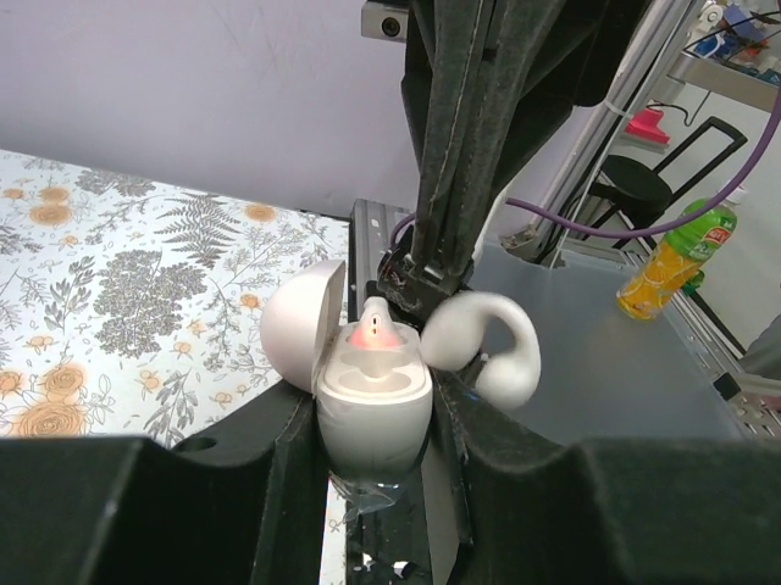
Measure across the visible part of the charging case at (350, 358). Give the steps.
Physical size ≈ 4.7 cm
Edge pixels: (300, 273), (413, 466)
Size in the image = √((413 - 300)² + (466 - 273)²) = 224 px
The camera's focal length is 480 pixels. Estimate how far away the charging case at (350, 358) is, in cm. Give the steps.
Depth = focal length × physical size / size in the image = 480 × 4.7 / 224 = 10.1 cm
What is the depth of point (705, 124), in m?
1.712
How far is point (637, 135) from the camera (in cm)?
129.2
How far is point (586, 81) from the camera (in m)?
0.138
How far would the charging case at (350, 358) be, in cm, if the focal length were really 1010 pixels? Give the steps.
Depth = focal length × physical size / size in the image = 1010 × 4.7 / 224 = 21.2 cm
